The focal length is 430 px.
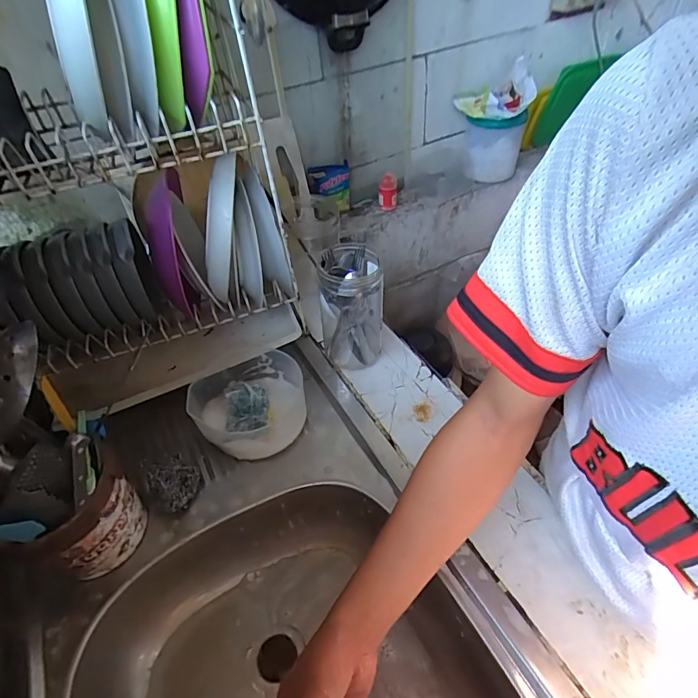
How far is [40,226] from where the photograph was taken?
0.790m

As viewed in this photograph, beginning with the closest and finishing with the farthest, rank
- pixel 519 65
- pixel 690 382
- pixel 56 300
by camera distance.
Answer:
1. pixel 690 382
2. pixel 56 300
3. pixel 519 65

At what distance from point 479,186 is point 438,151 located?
0.137 metres

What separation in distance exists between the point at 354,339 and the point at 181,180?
36.6cm

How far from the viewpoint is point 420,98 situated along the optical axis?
3.282 ft

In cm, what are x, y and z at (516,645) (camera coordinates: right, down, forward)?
(16.1, 28.6, 41.5)

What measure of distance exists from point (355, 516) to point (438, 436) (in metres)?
0.264

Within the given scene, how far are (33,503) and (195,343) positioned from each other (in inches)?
14.90

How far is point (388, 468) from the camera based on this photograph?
54.9 centimetres

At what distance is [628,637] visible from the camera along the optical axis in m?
0.413

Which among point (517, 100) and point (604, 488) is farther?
point (517, 100)

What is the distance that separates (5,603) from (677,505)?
606 millimetres

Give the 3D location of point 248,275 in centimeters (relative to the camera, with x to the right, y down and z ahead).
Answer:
(-15.1, -11.1, 65.2)

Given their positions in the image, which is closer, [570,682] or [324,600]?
[570,682]

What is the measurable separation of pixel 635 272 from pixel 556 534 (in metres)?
0.382

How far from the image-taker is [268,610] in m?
0.542

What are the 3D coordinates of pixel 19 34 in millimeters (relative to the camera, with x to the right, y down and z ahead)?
(-484, -461, 633)

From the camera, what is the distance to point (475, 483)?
14.98 inches

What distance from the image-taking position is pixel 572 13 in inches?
40.90

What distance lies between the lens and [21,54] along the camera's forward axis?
0.643m

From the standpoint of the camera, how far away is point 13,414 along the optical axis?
27.3 centimetres

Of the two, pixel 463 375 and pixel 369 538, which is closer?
pixel 369 538

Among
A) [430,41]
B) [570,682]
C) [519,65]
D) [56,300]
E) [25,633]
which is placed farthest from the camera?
[519,65]
